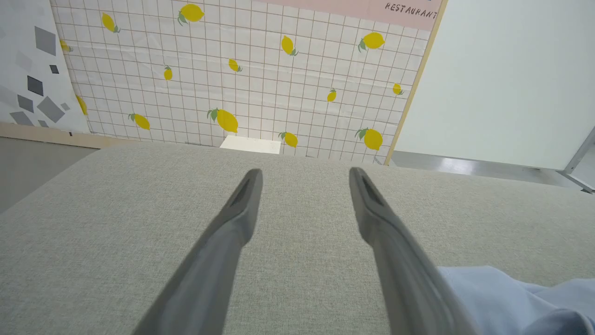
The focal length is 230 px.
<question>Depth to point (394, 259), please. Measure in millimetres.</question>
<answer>The depth is 66 mm.</answer>
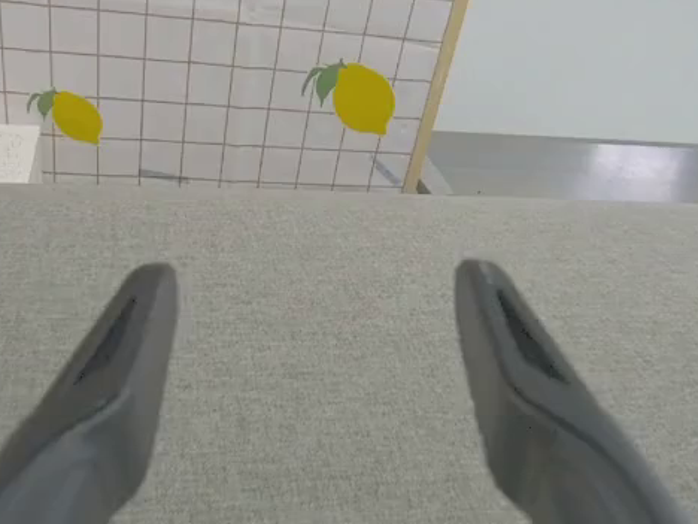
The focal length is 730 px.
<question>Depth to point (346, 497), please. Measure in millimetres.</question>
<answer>The depth is 216 mm.</answer>
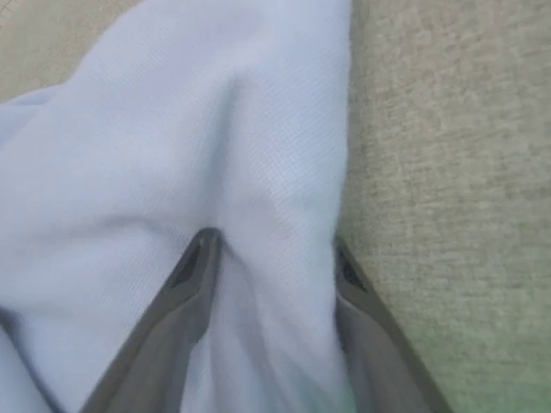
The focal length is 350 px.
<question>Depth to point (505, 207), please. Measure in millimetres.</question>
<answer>The depth is 72 mm.</answer>
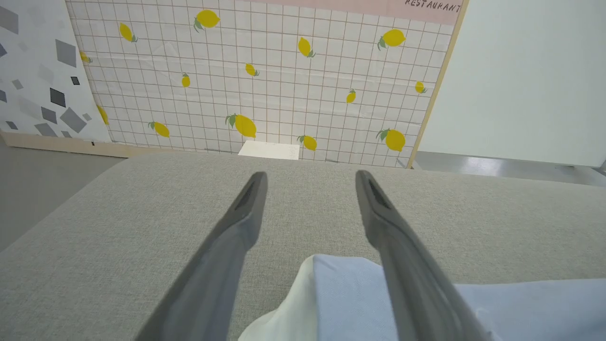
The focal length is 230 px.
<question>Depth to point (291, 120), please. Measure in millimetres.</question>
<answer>The depth is 887 mm.</answer>
